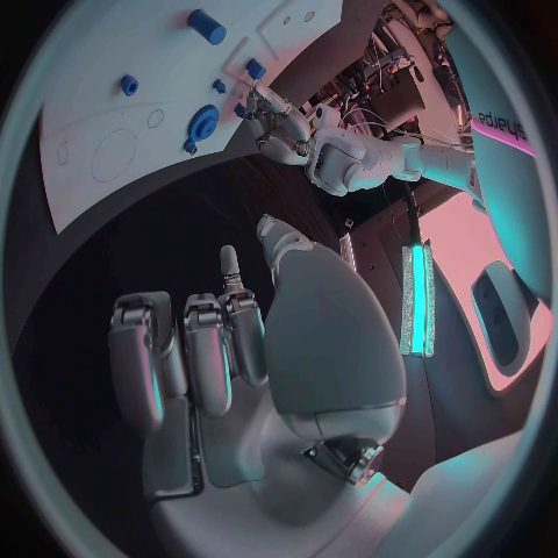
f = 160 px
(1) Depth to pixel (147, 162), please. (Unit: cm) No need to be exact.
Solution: 17
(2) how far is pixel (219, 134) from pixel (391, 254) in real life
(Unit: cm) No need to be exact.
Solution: 217
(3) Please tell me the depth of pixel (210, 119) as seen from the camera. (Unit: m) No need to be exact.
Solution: 0.20
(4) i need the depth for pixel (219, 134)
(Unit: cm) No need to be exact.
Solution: 29
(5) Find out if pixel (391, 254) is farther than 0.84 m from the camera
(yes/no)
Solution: Yes
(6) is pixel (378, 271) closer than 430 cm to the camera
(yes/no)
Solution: Yes
